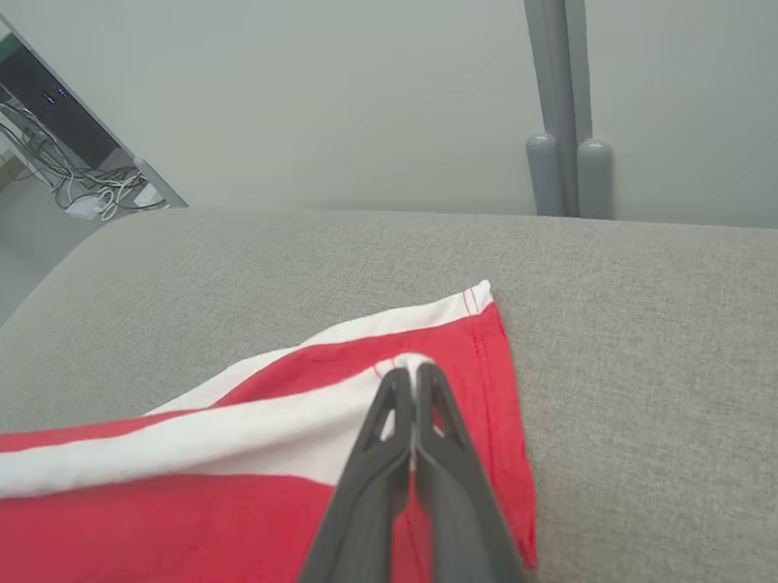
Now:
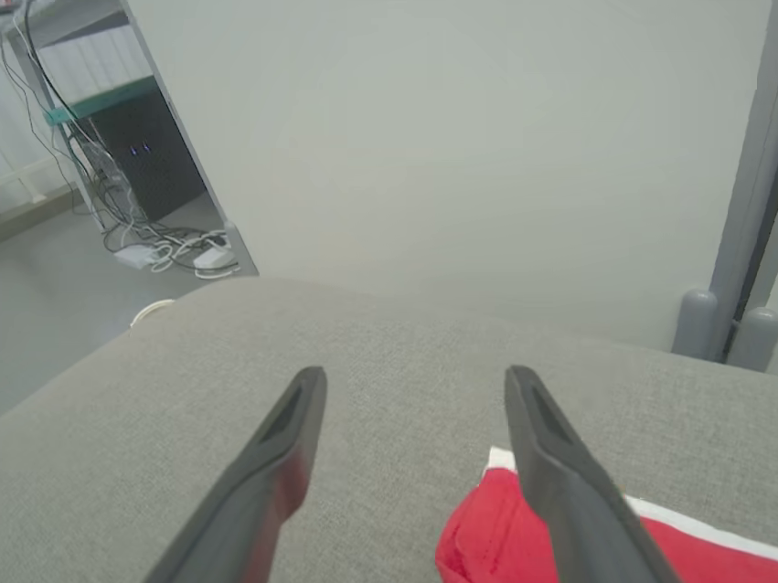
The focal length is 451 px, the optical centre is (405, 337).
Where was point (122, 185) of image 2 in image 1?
[50, 138]
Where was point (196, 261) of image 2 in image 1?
[137, 200]
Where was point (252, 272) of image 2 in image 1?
[179, 203]
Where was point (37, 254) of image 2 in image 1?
[1, 227]
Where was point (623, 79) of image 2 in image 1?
out of view
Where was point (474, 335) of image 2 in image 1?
[271, 227]
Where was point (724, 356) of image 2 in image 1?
[581, 192]
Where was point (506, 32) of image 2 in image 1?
out of view
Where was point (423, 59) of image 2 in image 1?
out of view
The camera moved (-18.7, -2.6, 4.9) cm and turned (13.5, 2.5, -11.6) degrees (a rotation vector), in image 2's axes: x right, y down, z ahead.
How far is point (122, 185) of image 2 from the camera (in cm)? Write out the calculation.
In image 1: (50, 138)
Lens distortion: too large to triangulate
Estimated depth: about 173.9 cm
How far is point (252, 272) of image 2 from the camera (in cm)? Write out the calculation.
In image 1: (179, 203)
Lens distortion: small
Corrected for the turn = (179, 203) rotated by (-13.5, -2.5, 11.6) degrees = (187, 268)
Parallax in x = 187 - 252 = -65 px
Pixels from centre = 187 - 405 = -218 px
Depth = (focal length * move right - pixels from centre * move ahead) / parallax = (451 * (-18.7) - (-218) * 4.9) / (-65) = (-8433.7 - (-1068.2)) / (-65) = -7365.5 / (-65) = 113.3 cm
